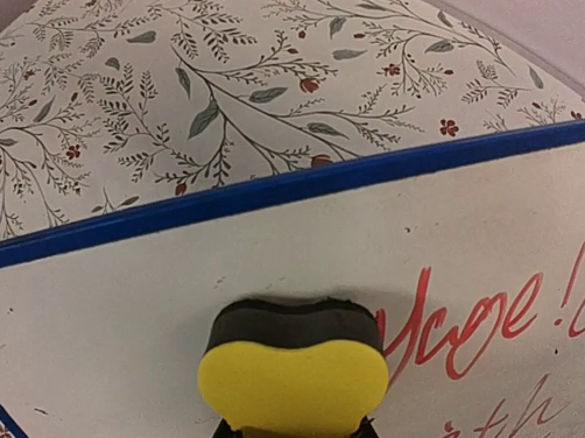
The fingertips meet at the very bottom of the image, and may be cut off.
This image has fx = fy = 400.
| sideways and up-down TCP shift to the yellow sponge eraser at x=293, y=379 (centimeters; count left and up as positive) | (0, 3) |
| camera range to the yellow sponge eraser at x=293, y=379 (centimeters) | 7 |
